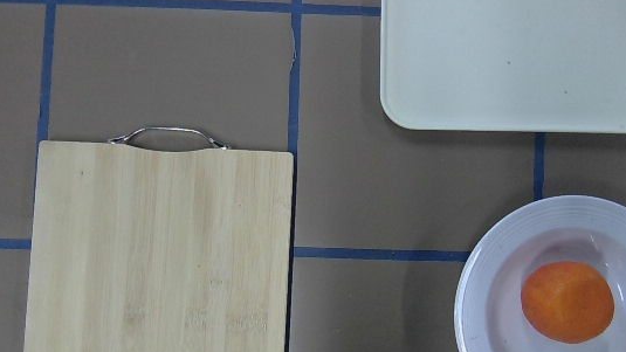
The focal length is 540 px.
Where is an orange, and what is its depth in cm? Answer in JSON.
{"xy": [566, 296], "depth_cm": 45.6}
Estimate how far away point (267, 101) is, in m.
0.528
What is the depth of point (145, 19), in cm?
53.0
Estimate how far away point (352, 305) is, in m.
0.521
